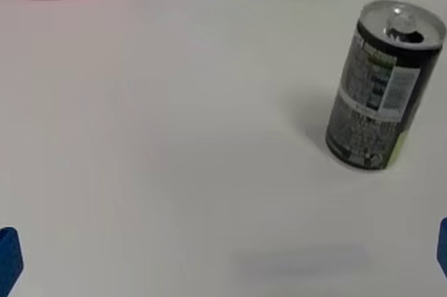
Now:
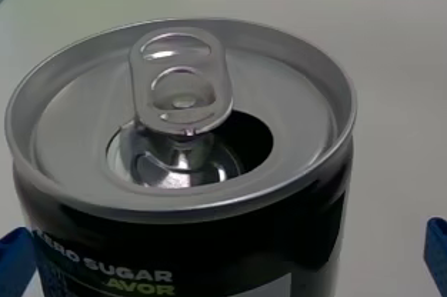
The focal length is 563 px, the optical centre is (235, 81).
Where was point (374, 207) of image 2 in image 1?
[443, 99]
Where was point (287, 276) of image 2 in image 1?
[419, 69]
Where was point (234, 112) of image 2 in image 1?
[415, 31]
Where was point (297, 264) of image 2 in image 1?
[422, 67]
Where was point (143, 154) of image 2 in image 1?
[392, 34]
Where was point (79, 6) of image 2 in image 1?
out of view
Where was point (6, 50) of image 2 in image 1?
out of view
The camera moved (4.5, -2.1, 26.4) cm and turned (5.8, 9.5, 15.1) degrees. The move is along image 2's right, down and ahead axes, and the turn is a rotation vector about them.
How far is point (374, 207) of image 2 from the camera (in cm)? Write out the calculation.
In image 1: (443, 99)
Lens distortion: small
Corrected for the turn = (443, 99) rotated by (-5.8, -9.5, -15.1) degrees = (349, 113)
Shift in y = 113 - 207 = -94 px
Pixels from centre = 113 - 81 = 32 px
Depth = (focal length * move down - pixels from centre * move ahead) / shift = (563 * (-2.1) - 32 * 26.4) / (-94) = (-1182.3 - 844.8) / (-94) = -2027.1 / (-94) = 21.6 cm
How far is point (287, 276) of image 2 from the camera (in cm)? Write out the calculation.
In image 1: (419, 69)
Lens distortion: small
Corrected for the turn = (419, 69) rotated by (-5.8, -9.5, -15.1) degrees = (319, 91)
Shift in y = 91 - 276 = -185 px
Pixels from centre = 91 - 81 = 10 px
Depth = (focal length * move down - pixels from centre * move ahead) / shift = (563 * (-2.1) - 10 * 26.4) / (-185) = (-1182.3 - 264) / (-185) = -1446.3 / (-185) = 7.8 cm
